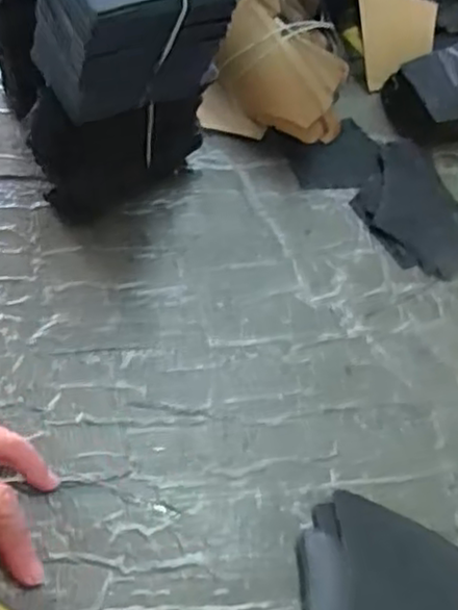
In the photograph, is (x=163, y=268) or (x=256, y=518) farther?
(x=163, y=268)

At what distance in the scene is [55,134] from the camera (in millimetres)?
406

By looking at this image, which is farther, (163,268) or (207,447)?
(163,268)

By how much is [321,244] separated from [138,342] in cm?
14.7

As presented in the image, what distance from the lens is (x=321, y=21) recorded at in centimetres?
49.7

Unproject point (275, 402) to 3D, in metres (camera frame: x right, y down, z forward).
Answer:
(0.025, 0.056, 0.445)

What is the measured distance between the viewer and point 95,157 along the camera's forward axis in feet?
1.431

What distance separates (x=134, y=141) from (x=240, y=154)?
0.113m

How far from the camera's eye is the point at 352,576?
0.404m

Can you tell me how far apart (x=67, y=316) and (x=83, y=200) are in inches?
3.21

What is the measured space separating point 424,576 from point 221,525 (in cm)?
10.8

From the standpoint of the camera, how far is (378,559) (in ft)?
1.353

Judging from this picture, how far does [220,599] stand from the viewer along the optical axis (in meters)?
0.389

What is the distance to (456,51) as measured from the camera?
1.826ft

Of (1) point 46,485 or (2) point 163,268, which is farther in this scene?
(2) point 163,268

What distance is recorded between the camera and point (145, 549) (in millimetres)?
391

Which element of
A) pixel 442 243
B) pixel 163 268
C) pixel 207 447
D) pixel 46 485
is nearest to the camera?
pixel 46 485

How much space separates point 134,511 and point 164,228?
18.3 centimetres

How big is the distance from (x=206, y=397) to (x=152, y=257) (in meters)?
0.098

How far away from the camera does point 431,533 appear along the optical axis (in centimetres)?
43.1

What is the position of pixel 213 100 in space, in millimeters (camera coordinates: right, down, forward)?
(-12, -148, 518)

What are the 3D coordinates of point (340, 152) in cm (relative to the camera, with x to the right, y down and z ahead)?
(7.9, -11.2, 53.9)

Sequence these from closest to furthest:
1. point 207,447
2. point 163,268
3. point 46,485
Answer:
point 46,485 → point 207,447 → point 163,268
